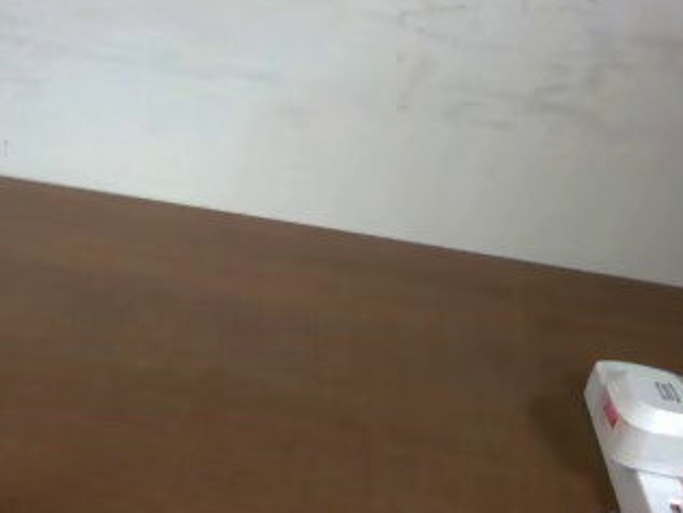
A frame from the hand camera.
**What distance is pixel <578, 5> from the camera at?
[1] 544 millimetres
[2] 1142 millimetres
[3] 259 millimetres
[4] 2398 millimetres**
1

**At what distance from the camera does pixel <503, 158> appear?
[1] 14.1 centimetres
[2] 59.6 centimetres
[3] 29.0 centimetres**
2

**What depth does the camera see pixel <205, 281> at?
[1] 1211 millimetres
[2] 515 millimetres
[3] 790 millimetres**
2

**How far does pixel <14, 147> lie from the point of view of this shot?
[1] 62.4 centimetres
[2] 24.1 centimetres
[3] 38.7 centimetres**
1

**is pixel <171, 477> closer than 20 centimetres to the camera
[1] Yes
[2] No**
2

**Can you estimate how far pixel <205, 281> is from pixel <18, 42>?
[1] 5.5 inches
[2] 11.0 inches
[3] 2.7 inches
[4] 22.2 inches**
2

